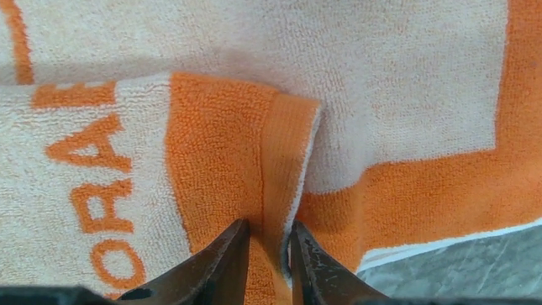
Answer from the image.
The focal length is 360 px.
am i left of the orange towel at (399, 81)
yes
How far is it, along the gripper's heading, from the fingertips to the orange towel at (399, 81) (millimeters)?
47
